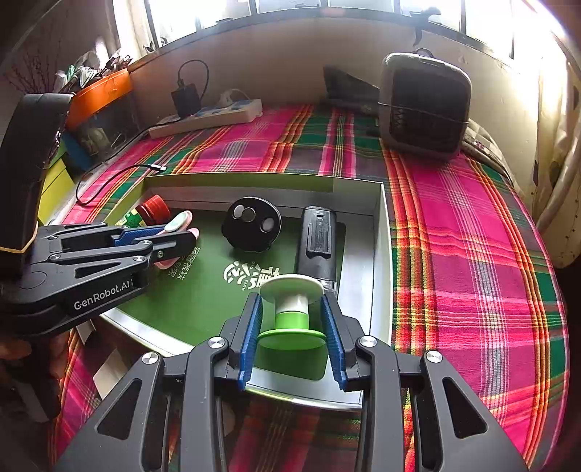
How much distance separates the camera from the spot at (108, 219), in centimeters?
About 16.4 centimeters from the camera.
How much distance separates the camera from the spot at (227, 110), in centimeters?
About 34.6 centimeters from the camera.
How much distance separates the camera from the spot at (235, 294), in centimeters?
About 14.5 centimeters from the camera.
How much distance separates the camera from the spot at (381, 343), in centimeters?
About 7.5 centimeters from the camera.
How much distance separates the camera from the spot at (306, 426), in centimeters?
About 9.1 centimeters from the camera.
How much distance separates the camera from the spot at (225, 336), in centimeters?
About 8.4 centimeters from the camera.
